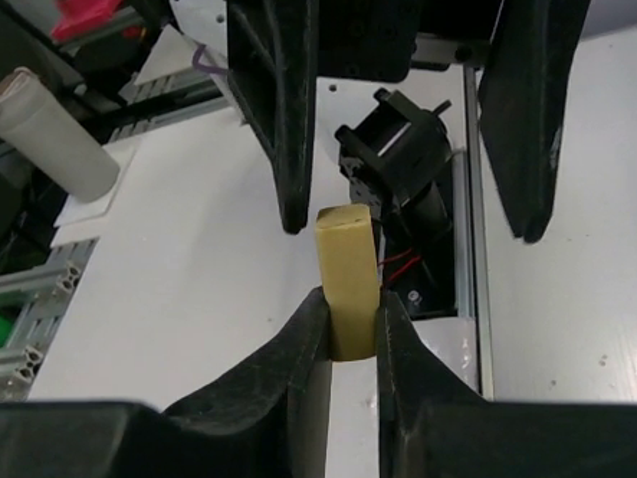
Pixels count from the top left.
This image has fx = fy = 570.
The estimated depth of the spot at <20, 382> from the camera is 69 centimetres.
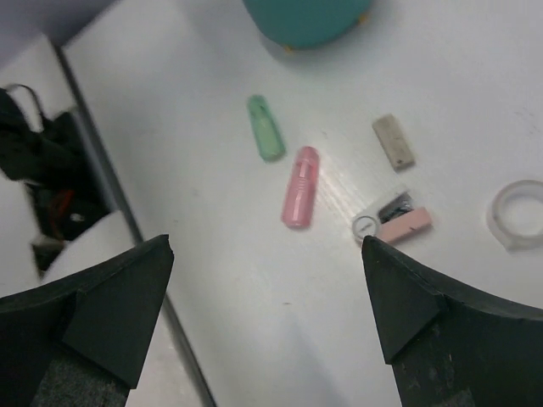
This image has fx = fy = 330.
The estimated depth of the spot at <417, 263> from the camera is 11 centimetres.
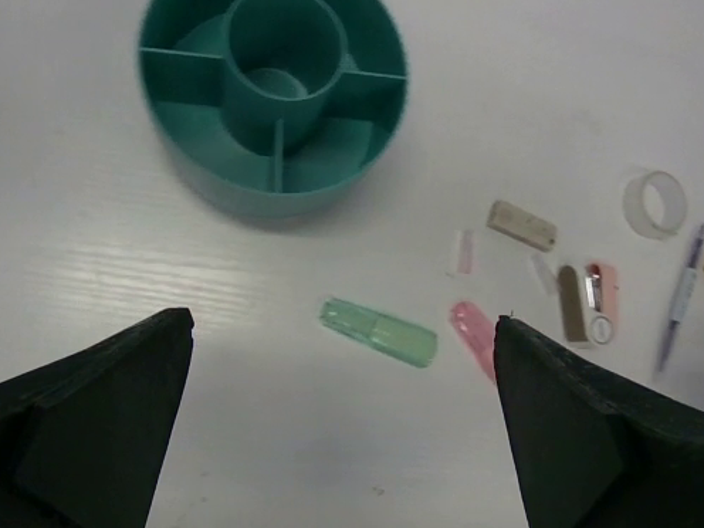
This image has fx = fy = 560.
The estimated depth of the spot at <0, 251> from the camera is 35 centimetres.
